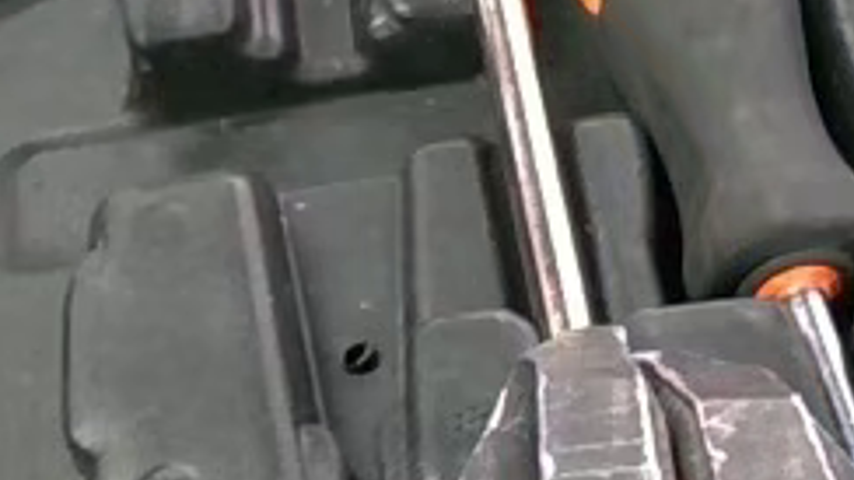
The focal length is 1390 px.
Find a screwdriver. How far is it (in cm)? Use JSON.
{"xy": [705, 36], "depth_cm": 14.4}
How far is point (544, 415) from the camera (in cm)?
8.2
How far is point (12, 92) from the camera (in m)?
0.172
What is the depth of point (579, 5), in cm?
16.2
